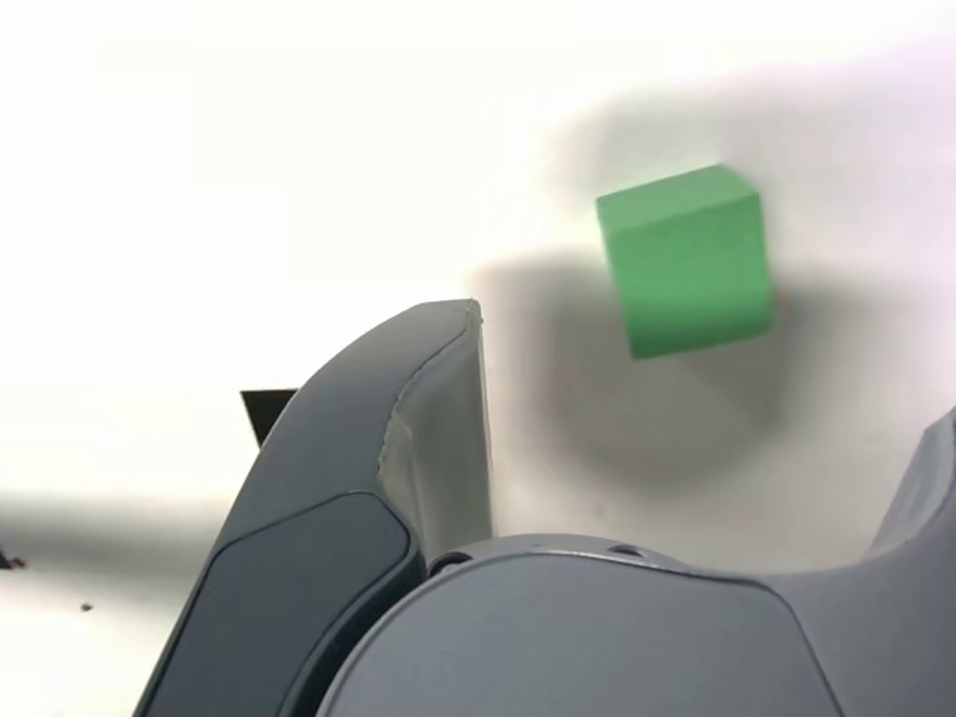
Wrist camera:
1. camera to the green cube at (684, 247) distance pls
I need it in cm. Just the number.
15.3
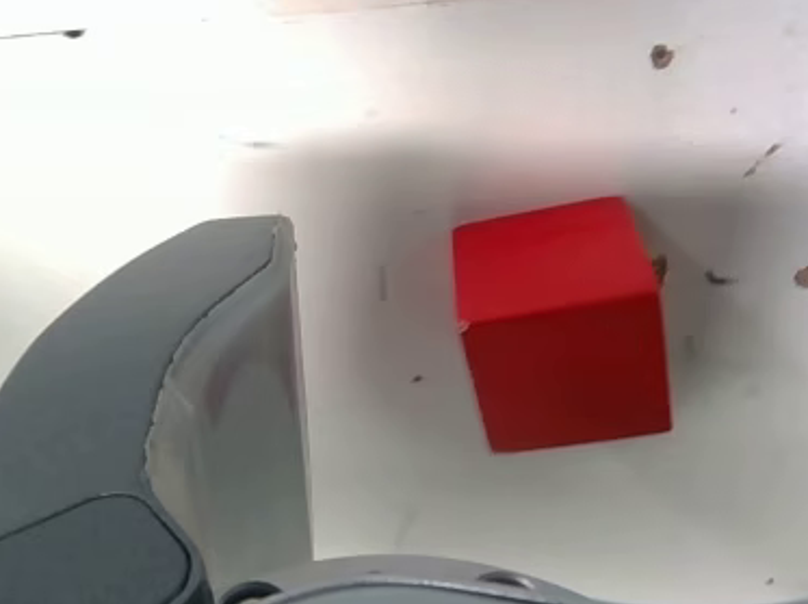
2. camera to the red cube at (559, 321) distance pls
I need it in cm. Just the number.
17.1
